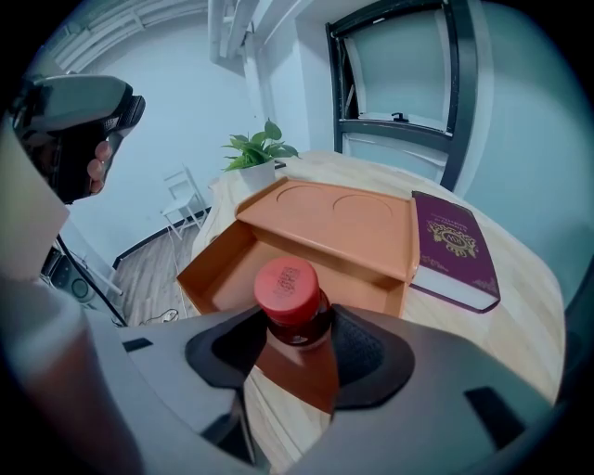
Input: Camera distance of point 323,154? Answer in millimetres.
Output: about 750 mm
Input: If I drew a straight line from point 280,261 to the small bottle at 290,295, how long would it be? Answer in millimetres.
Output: about 21 mm
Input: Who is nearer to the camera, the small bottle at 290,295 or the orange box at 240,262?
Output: the small bottle
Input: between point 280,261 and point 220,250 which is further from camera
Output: point 220,250
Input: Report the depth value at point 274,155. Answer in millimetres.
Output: about 337 mm
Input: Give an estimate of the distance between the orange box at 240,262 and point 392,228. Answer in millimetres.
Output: about 227 mm
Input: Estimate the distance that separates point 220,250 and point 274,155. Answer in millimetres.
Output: about 279 mm
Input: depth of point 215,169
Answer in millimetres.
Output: about 1640 mm
